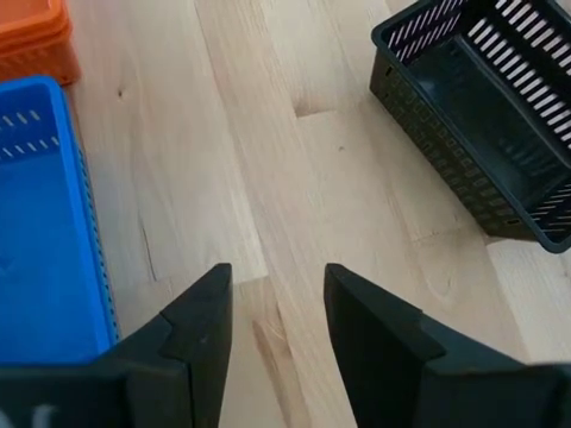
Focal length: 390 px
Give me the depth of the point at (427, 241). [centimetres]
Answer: 25.9 cm
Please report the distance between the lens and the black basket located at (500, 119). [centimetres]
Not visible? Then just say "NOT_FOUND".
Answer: 28.8 cm
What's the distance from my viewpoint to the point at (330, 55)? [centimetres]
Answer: 28.2 cm
